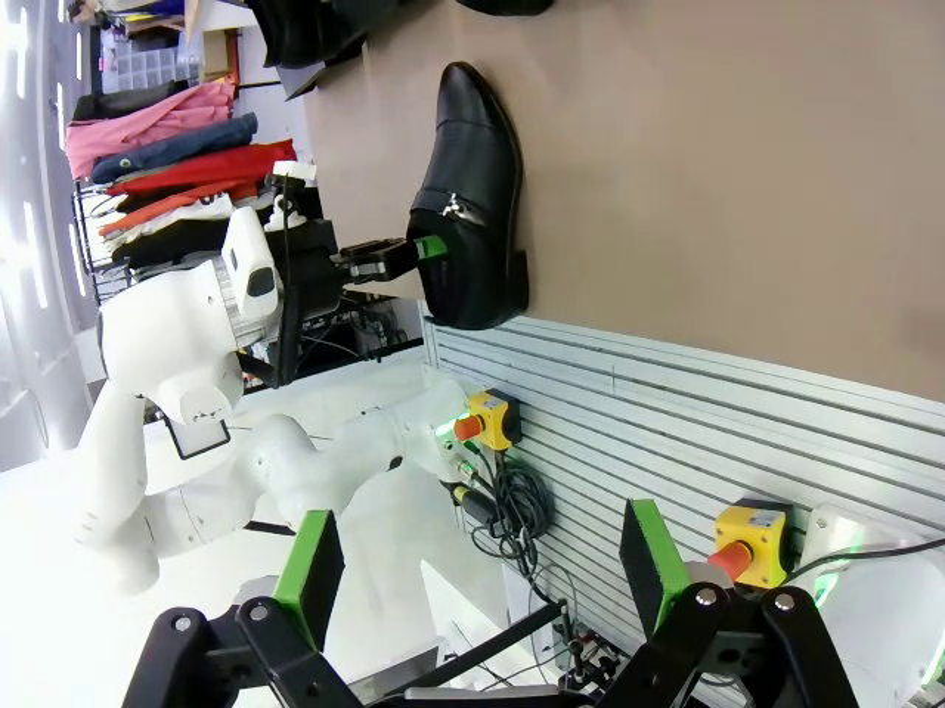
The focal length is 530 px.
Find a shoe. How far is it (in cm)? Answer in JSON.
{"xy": [474, 273], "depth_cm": 49.7}
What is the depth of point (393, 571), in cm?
138.7
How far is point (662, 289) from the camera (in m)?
0.404
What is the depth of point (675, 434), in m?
0.606
